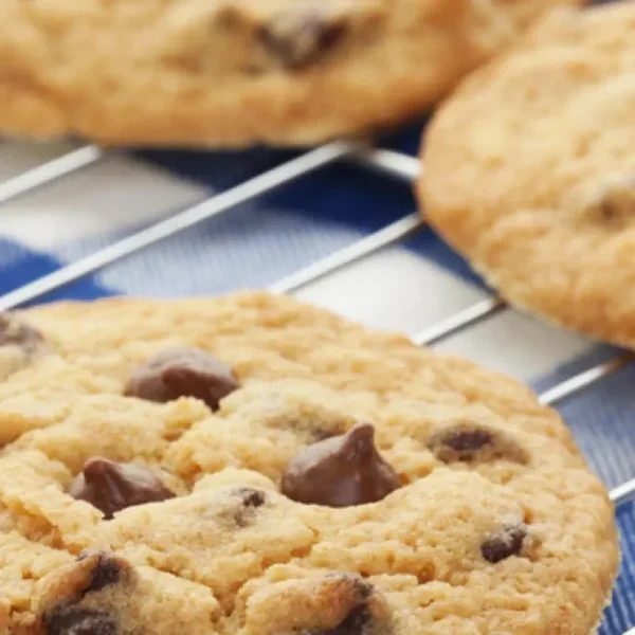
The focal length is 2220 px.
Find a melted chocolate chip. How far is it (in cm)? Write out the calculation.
Location: (340, 471)
Endpoints: (282, 482), (388, 464)
Apparent size = √((388 − 282)² + (482 − 464)²) = 108 px
Actual size ≈ 1.1 cm
Depth = focal length × actual size / apparent size = 2220 × 1.1 / 108 = 22.6 cm
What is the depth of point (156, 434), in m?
0.23
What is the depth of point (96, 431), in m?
0.23
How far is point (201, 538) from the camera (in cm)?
21.9
